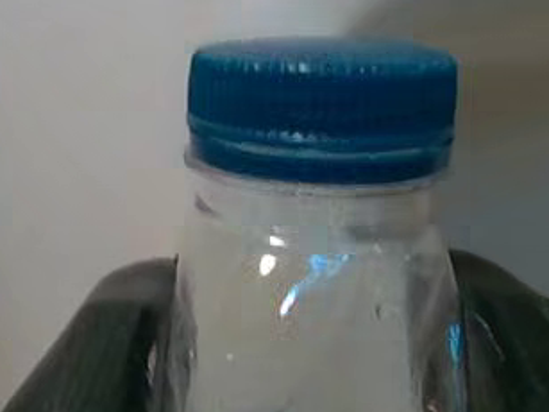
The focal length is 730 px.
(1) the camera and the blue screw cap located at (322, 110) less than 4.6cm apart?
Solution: no
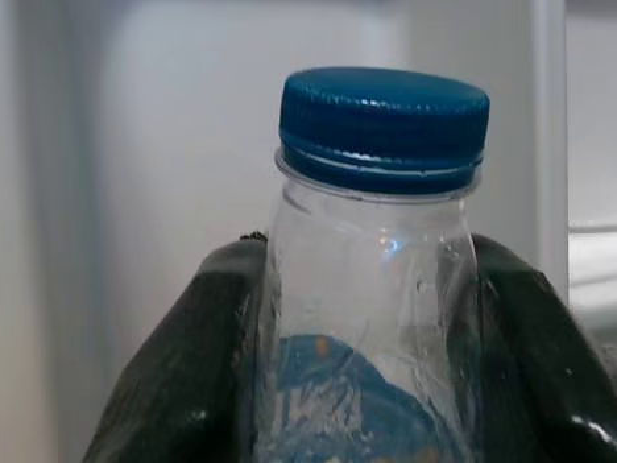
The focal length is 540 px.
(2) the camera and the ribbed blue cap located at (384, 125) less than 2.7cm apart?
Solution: no
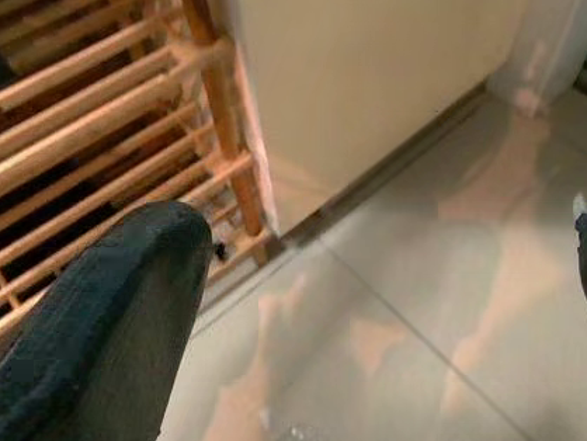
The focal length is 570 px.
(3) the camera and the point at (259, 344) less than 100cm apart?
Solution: yes
